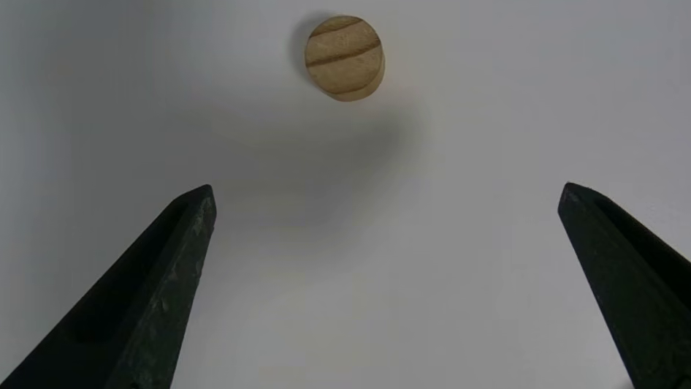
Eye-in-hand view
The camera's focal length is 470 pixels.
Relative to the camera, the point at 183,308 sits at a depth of 4 inches.
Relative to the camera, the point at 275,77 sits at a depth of 9 inches.
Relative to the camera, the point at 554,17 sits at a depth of 8 inches.
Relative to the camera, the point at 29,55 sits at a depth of 9 inches.
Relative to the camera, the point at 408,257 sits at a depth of 8 inches.
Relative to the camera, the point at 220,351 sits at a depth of 9 inches.
